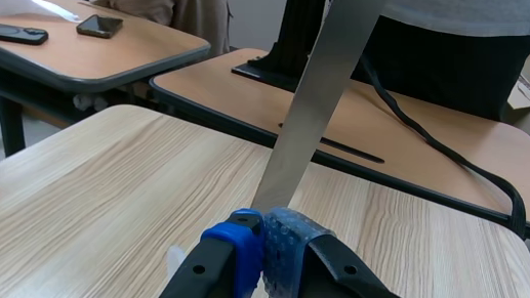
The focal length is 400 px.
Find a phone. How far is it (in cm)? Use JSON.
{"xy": [99, 26], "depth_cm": 94.3}
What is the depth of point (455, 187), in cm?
58.6
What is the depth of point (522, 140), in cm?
81.4
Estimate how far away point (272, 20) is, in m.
2.365
